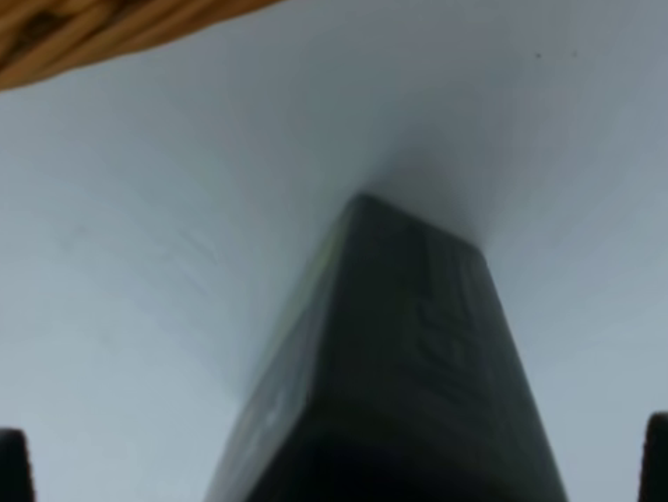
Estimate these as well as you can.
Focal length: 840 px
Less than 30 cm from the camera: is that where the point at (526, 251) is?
yes
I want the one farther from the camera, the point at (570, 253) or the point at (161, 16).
the point at (570, 253)
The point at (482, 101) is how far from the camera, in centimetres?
approximately 18.5 cm
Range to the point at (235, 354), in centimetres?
approximately 20.2 cm
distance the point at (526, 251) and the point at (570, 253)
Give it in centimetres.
approximately 1.0 cm
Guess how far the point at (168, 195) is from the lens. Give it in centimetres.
approximately 19.3 cm
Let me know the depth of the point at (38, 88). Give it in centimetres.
approximately 18.9 cm
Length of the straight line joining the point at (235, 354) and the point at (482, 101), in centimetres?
approximately 8.2 cm
